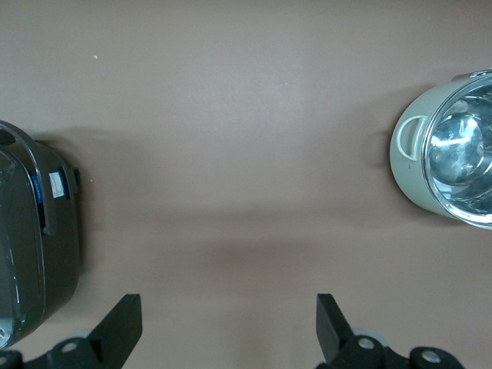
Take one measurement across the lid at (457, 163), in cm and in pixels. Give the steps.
Real span ≈ 19.5 cm
Opposite edges: (457, 91), (457, 217)
Span in pixels = 217 - 91 = 126 px
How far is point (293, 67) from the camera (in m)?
0.57
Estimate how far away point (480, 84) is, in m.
0.45
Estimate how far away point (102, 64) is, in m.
0.58
